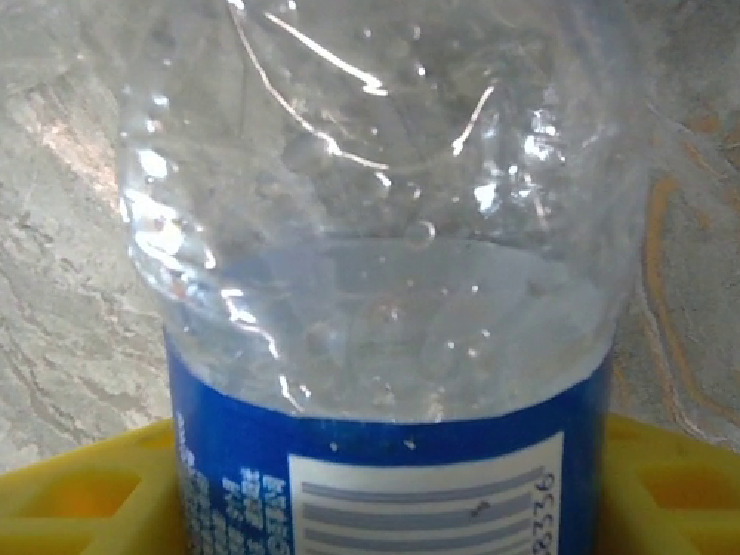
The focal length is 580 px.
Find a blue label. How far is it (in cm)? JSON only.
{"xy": [286, 493], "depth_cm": 5.6}
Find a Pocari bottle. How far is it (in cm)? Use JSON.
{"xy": [385, 130], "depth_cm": 8.6}
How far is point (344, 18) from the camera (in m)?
0.087
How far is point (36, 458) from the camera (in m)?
0.113
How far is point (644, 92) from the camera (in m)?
0.094
